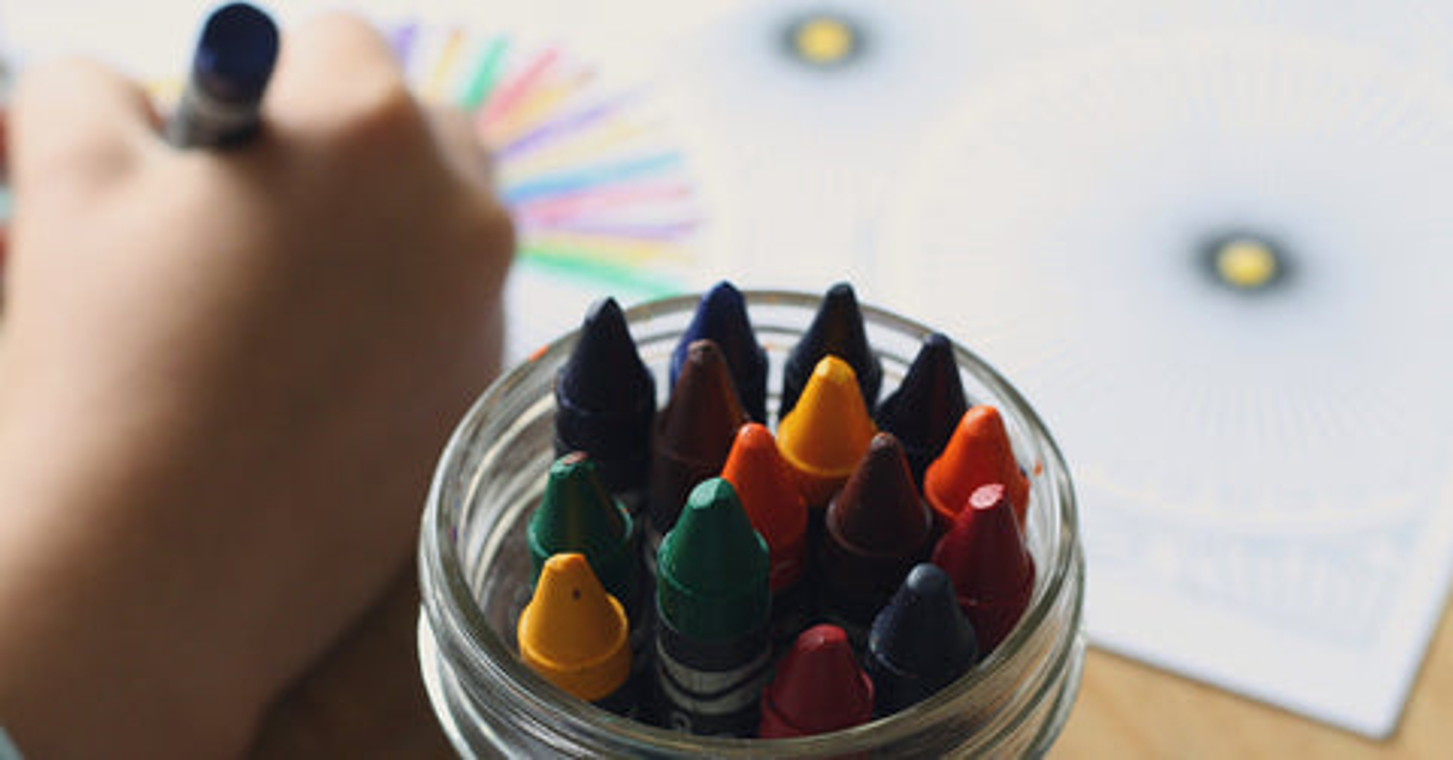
What distance separates the orange crayon located at 576,634 from the camera? Tell me briefly.
=> Close to 8.6 inches.
What distance separates the teal crayon located at 712,616 from the camera? Tell me briefly.
=> Close to 8.5 inches.
What distance separates the navy blue crayon located at 606,404 from the camera? Tell me briefly.
=> Close to 9.2 inches.
